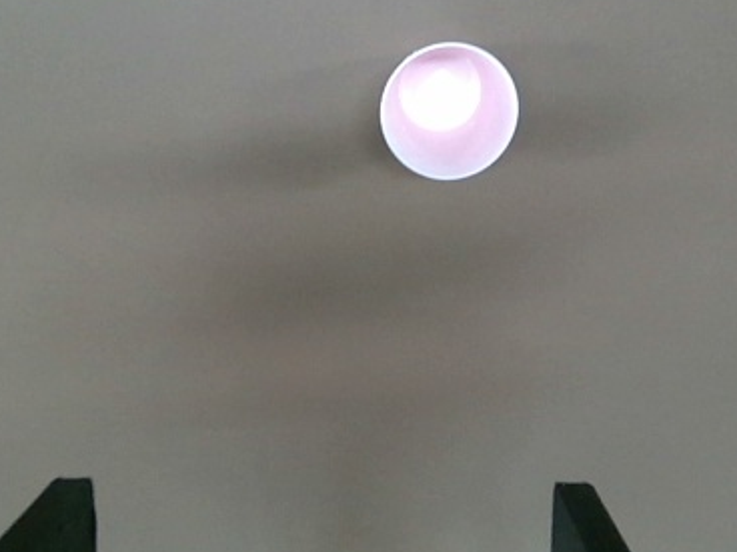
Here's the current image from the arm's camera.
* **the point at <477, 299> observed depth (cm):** 55.5
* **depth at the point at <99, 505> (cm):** 62.1
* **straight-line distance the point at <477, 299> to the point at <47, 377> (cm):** 31.9
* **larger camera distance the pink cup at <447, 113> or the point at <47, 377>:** point at <47, 377>
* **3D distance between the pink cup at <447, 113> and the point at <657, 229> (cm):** 17.0
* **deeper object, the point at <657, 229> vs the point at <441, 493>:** point at <441, 493>
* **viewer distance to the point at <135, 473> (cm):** 61.0
